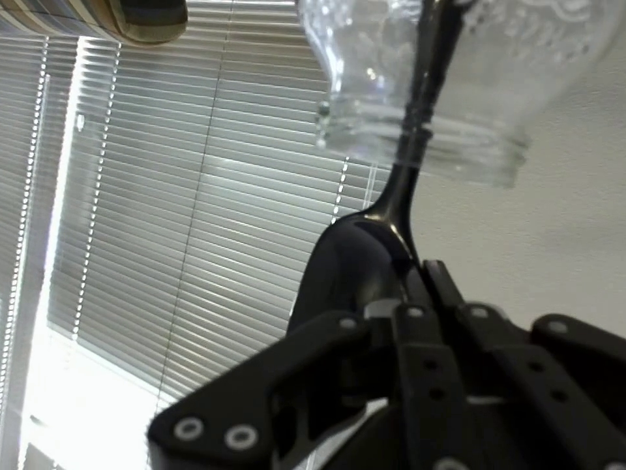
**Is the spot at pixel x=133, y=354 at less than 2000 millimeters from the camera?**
yes

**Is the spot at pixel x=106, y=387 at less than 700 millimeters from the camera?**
no

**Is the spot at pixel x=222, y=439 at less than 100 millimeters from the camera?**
yes

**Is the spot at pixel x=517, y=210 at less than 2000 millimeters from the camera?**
yes

